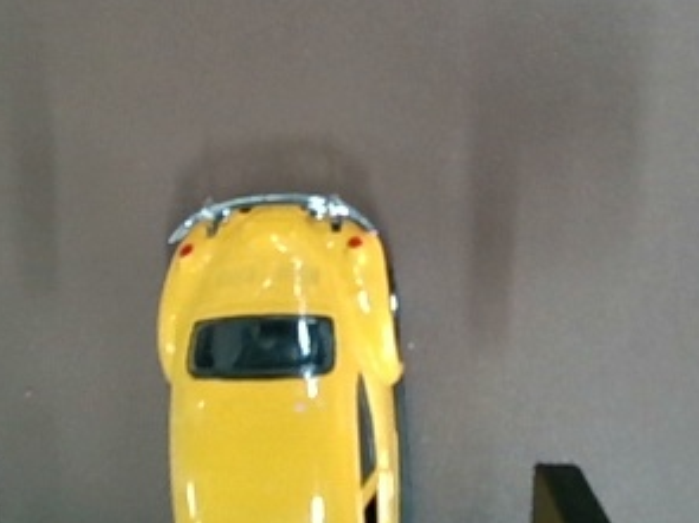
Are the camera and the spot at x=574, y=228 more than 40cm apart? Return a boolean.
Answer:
False
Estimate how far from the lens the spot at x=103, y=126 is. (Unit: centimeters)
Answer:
18.4cm.
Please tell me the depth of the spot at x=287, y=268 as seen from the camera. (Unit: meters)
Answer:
0.169m.
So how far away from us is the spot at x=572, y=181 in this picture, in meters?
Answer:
0.178m.
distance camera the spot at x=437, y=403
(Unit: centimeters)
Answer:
19.3cm.
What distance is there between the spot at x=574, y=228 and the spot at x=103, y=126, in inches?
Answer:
3.8in.
